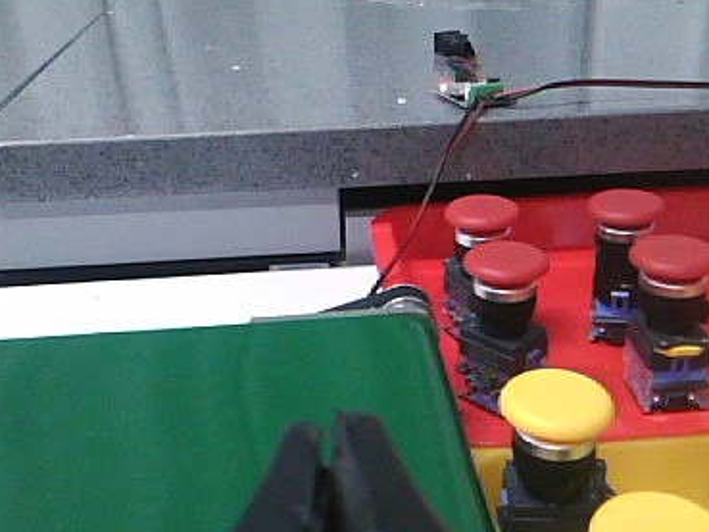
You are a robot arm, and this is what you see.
What's the camera's distance to the spot at pixel column 200, row 486?
30.6 centimetres, roughly.

When you look at this picture and think about how far things are from the camera, which would you say is nearer, the spot at pixel column 560, row 93 or the spot at pixel column 367, row 402?
The spot at pixel column 367, row 402.

Range to the spot at pixel column 120, row 375?
Close to 36.6 centimetres.

which is nearer, the spot at pixel column 475, row 93 or the spot at pixel column 218, row 354
The spot at pixel column 218, row 354, by the look of it.

From where this photo was taken, how far away is the spot at pixel column 381, row 254?
54.9 centimetres, roughly.

In the actual world, the spot at pixel column 200, row 486 is how far from the spot at pixel column 381, row 254?
Approximately 26.3 centimetres.

